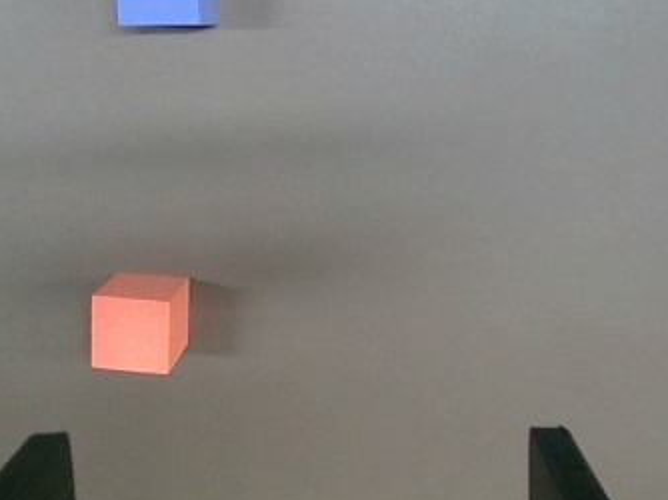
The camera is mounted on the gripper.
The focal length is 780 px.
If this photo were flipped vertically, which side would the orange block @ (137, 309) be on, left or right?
Left
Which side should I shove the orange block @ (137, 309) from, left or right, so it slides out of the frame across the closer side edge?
Right
